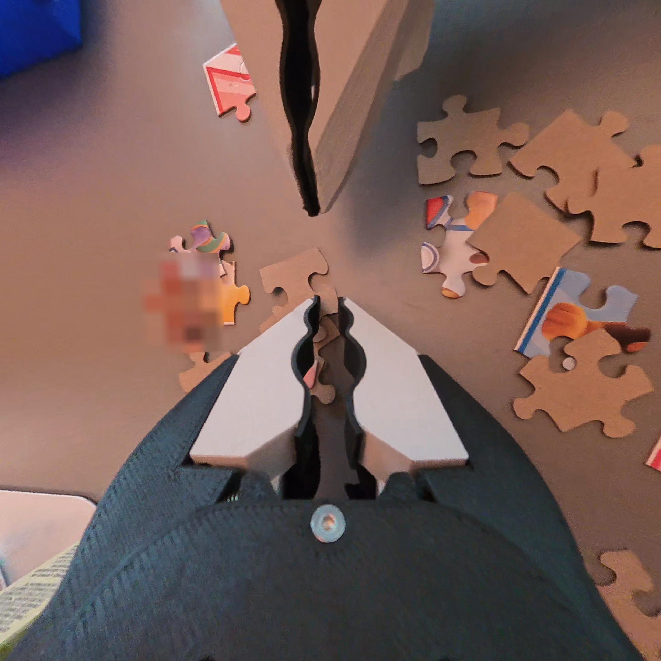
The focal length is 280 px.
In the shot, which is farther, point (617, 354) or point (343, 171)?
point (617, 354)

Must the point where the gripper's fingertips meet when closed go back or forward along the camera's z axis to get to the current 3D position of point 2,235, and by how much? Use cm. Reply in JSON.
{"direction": "forward", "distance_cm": 6.7}

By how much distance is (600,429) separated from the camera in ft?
0.409

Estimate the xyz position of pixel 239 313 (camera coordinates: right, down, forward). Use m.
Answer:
(-0.056, -0.010, 0.169)

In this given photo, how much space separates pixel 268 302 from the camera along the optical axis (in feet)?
0.541

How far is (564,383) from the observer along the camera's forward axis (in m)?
0.127

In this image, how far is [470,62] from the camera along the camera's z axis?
141mm

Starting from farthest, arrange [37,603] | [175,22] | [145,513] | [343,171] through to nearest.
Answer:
[175,22]
[37,603]
[343,171]
[145,513]

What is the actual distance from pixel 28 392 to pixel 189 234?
0.177 meters

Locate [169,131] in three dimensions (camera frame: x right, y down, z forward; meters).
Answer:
(-0.107, -0.132, 0.184)

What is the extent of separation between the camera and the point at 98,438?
0.191 metres

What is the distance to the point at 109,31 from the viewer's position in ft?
0.648

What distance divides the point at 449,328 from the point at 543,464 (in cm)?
7.5

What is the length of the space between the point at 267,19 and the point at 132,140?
17.1 centimetres

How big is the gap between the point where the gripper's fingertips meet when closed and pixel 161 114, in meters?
0.175

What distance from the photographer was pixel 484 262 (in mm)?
137

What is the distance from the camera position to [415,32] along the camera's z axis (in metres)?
0.093

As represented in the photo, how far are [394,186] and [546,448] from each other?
150 millimetres

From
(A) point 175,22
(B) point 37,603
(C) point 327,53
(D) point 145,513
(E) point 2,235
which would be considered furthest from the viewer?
(E) point 2,235

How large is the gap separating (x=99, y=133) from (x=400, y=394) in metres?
0.271

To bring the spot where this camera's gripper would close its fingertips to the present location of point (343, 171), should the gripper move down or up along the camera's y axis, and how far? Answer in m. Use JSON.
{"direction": "up", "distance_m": 0.039}

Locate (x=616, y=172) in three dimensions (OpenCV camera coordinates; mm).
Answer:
(128, -71, 124)

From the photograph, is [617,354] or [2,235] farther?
[2,235]

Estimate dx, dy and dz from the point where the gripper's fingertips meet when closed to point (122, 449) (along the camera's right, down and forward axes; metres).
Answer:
(-0.140, 0.096, 0.035)

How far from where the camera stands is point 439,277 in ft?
0.469

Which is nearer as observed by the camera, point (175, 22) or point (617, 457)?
point (617, 457)

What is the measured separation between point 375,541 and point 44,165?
0.320 metres
